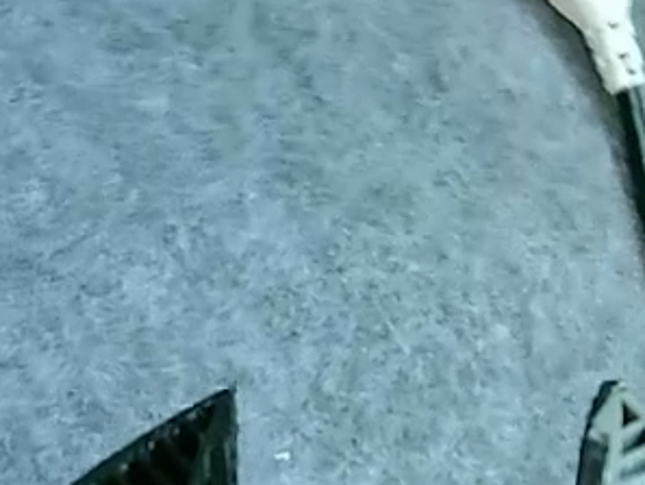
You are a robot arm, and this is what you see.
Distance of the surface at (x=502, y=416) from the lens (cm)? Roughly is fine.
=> 21
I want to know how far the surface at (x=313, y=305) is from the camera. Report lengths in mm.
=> 201
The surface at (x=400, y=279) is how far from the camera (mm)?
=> 206
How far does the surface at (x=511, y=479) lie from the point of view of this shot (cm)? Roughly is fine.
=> 20
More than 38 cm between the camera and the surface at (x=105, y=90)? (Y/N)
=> N.
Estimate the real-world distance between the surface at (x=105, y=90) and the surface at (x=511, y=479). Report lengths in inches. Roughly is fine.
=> 5
